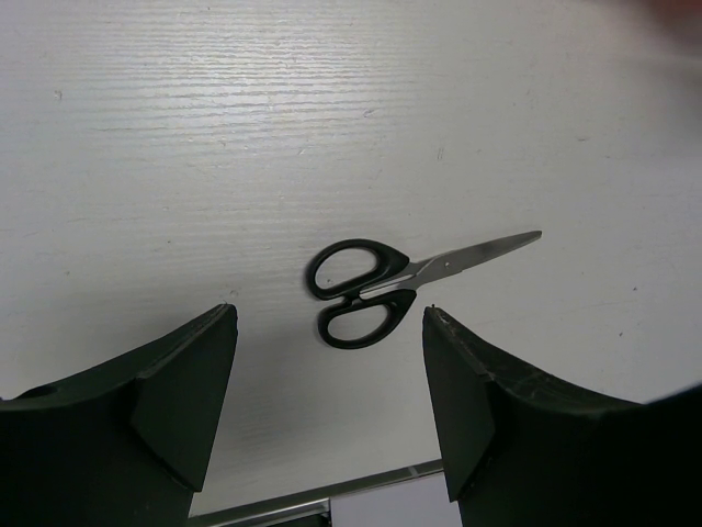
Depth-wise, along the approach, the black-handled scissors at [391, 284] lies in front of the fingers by 7.2 centimeters.
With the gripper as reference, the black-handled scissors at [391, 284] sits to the right.
